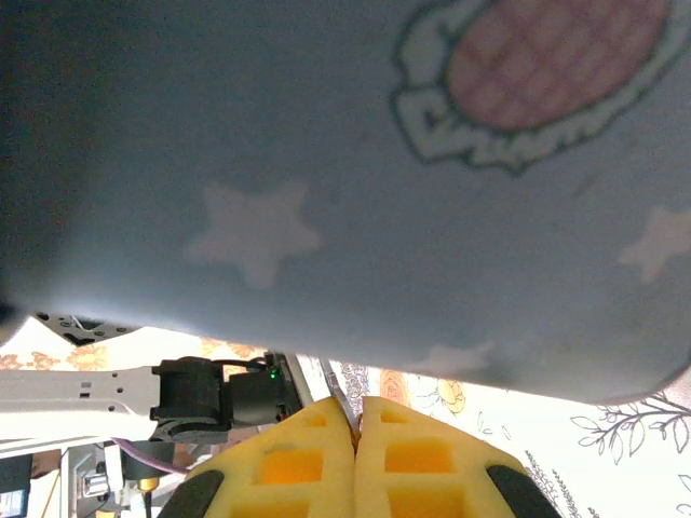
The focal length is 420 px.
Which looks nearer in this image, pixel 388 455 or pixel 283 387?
pixel 388 455

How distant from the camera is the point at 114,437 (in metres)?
0.422

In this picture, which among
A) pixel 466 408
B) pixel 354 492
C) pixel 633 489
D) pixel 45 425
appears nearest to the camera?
pixel 354 492

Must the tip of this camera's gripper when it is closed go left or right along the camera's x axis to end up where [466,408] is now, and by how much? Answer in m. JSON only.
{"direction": "right", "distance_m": 0.042}

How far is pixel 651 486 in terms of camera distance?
0.089m

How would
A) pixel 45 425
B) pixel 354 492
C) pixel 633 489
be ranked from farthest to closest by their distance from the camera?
pixel 45 425, pixel 633 489, pixel 354 492

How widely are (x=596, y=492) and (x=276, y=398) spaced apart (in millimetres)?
415

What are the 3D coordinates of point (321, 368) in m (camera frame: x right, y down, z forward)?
(-0.023, 0.091, 0.347)

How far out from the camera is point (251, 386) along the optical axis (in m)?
0.487

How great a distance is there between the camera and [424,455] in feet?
0.239

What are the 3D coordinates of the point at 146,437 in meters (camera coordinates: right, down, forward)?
(-0.207, 0.183, 0.428)

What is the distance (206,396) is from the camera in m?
0.460

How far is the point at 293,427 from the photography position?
7.6cm

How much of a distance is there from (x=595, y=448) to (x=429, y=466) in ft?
0.180

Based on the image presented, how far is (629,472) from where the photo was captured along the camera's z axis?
94mm

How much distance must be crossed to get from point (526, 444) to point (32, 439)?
44.8cm

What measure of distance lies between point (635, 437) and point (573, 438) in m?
0.018

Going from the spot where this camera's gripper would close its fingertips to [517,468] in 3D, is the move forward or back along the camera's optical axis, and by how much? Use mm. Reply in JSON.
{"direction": "back", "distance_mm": 31}

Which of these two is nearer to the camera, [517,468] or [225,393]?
[517,468]

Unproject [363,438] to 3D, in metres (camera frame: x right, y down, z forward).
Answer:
(0.002, 0.031, 0.072)

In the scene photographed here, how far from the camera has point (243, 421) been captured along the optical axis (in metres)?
0.472

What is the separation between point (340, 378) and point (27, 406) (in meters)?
0.296

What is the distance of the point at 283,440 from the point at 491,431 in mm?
93

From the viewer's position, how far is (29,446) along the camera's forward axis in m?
0.390

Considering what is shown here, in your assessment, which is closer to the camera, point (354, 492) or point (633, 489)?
point (354, 492)

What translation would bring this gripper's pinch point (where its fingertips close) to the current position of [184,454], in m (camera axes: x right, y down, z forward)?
(-0.187, 0.186, 0.378)

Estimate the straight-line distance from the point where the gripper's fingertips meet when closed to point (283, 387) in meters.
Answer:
0.414
